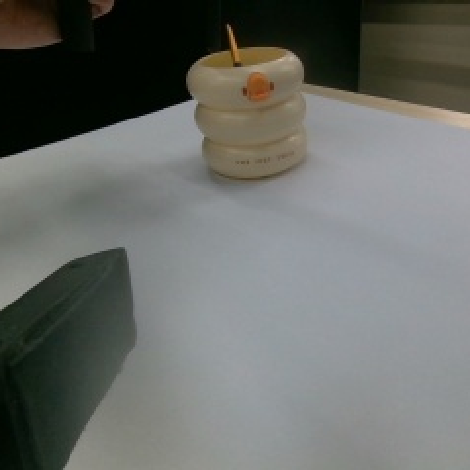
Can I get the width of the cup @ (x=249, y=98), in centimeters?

9.7 centimeters

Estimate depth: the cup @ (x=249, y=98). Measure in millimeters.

339 millimeters

